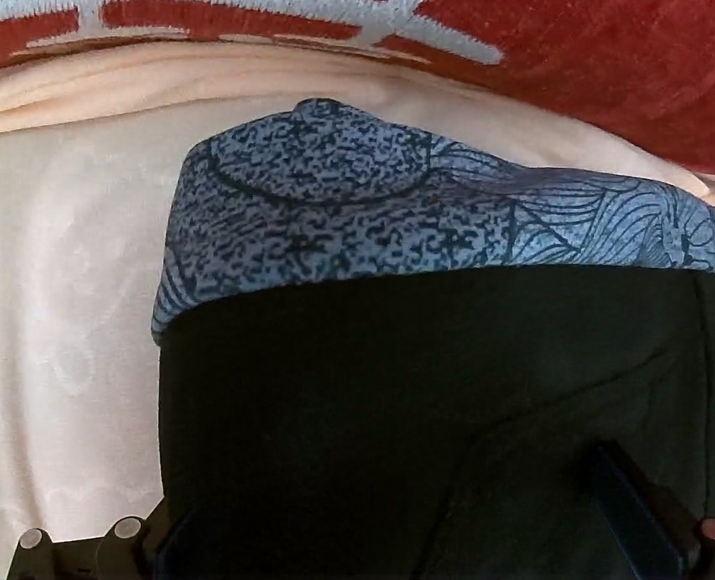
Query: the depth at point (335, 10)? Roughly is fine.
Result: approx. 4 inches
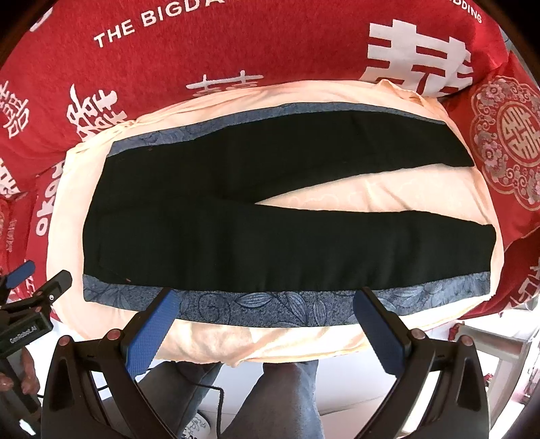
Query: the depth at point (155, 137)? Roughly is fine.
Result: approx. 14 inches
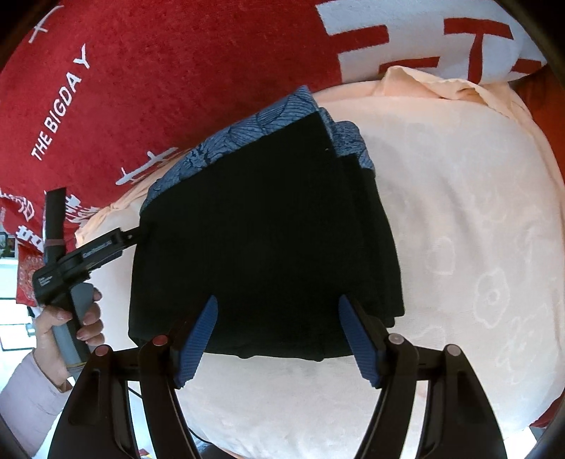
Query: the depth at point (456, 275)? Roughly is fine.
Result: approx. 5 inches
